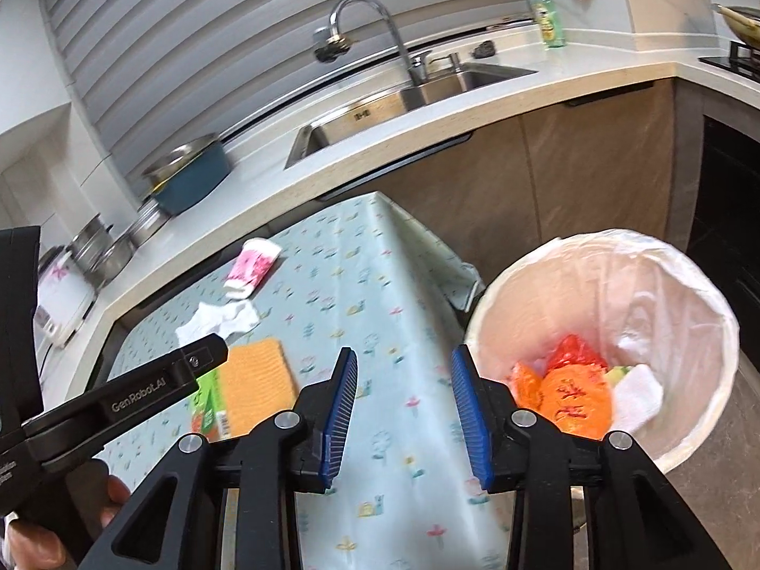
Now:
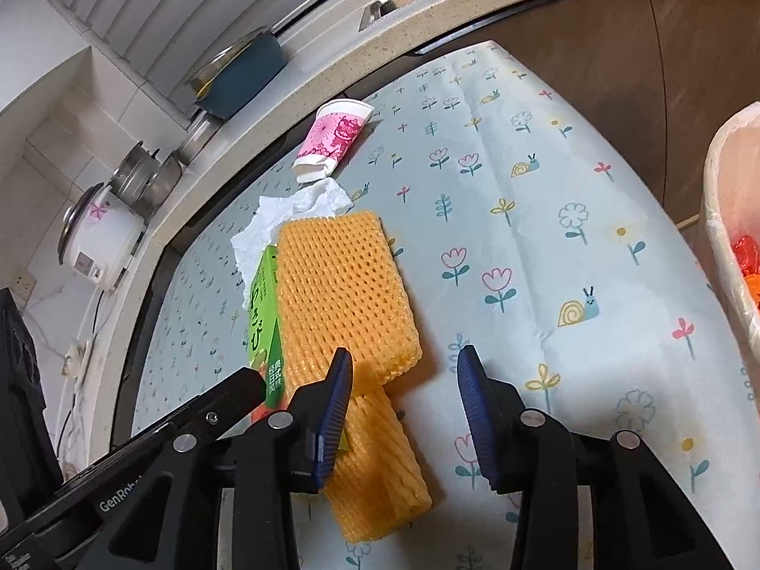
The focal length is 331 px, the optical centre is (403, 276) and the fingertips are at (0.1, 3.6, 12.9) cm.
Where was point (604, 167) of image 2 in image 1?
[398, 311]
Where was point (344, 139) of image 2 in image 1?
[259, 271]
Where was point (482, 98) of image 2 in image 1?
[348, 253]
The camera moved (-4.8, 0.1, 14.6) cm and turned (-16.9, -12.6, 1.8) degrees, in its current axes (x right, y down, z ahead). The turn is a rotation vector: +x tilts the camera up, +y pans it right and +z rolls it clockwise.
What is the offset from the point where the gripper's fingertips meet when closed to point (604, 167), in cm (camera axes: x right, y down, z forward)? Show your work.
In image 1: (398, 311)
Lens distortion: too large to triangulate
Estimated depth ≈ 14.9 cm
Right of the camera ≈ 11.0 cm
Down from the camera ≈ -5.9 cm
From the fingertips = (right, down, depth) - fingertips = (11.0, -5.9, 14.9) - (0.1, 3.6, 12.9) = (10.9, -9.5, 2.0) cm
If I closed now, would that point be between the fingertips? no
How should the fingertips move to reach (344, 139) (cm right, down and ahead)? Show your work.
In image 1: (259, 271)
Lens distortion: too large to triangulate
Estimated depth ≈ 29.6 cm
Right of the camera ≈ -5.7 cm
Down from the camera ≈ -13.2 cm
From the fingertips = (right, down, depth) - fingertips = (-5.7, -13.2, 29.6) - (0.1, 3.6, 12.9) = (-5.8, -16.8, 16.7) cm
If I closed now, would that point be between the fingertips? no
